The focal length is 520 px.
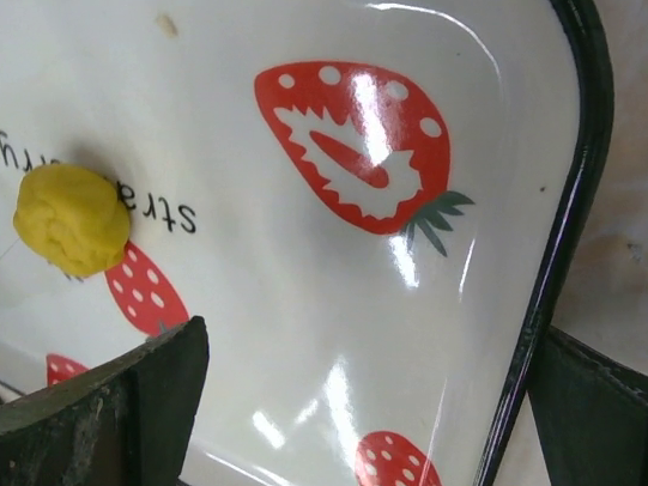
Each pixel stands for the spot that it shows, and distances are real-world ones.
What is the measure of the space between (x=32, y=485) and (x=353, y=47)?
0.110 metres

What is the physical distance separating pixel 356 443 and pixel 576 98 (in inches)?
5.97

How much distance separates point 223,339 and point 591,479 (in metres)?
0.152

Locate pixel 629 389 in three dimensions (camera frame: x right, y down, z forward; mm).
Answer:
(56, 27, 88)

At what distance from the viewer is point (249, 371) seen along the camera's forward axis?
215 mm

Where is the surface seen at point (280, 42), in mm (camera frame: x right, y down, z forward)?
(-11, -53, 139)

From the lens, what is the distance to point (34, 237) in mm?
206

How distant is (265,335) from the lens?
20.0cm

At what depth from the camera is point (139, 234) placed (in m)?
0.210

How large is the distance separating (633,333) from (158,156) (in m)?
0.157

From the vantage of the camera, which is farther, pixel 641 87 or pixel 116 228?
pixel 116 228

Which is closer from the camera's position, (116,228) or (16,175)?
(116,228)

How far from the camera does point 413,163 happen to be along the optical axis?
13.5 cm

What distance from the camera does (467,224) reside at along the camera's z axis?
13.5 cm

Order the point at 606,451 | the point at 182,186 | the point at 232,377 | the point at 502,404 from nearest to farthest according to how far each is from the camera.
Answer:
the point at 606,451, the point at 502,404, the point at 182,186, the point at 232,377

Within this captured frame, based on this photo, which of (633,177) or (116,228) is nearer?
(633,177)

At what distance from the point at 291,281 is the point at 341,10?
0.088 metres

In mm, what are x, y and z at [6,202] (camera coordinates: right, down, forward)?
(-144, -18, 252)

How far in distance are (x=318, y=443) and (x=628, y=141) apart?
6.57 inches

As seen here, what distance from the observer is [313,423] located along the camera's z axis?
0.691ft

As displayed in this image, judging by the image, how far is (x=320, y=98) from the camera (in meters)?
0.141

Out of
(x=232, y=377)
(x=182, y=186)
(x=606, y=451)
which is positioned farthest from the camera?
(x=232, y=377)

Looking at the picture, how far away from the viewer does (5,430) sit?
7.7 cm
